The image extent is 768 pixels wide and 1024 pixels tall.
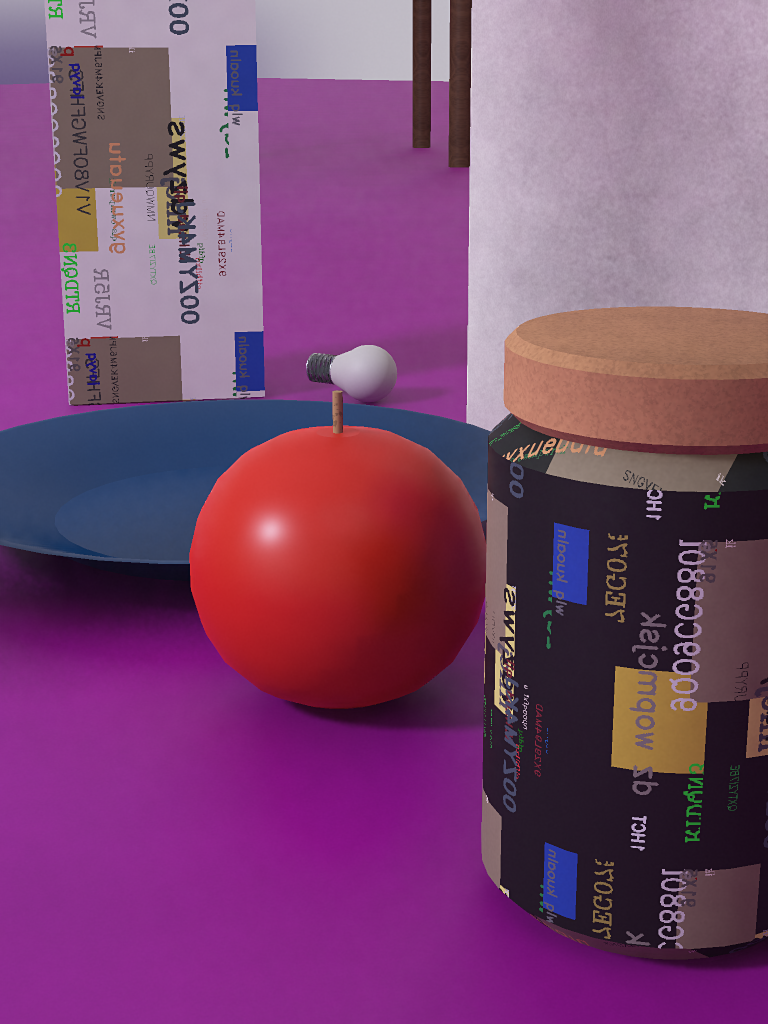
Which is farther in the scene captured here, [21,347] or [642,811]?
[21,347]

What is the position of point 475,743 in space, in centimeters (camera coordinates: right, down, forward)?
(2.2, 5.5, 37.9)

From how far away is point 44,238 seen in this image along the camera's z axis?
133.4cm

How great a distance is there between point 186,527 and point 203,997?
0.268 meters

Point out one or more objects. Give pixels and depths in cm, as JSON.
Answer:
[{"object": "jar", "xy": [630, 630], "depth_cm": 26.7}]

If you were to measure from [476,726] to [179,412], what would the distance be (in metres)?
0.284

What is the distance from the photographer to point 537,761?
0.285m

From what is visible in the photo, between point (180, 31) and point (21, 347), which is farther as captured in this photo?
point (21, 347)

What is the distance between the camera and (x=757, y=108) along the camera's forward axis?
0.518 meters

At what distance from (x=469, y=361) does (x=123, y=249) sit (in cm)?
16.5

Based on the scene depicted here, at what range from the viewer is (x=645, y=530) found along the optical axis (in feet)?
0.858

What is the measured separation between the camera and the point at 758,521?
0.261m

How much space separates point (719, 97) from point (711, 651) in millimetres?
316

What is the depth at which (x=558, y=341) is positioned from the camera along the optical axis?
0.909 ft

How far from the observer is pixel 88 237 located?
0.706 m

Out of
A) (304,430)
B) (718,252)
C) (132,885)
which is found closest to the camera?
(132,885)

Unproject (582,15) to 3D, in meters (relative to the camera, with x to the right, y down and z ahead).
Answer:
(0.073, -0.182, 0.582)

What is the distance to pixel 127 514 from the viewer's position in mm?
547
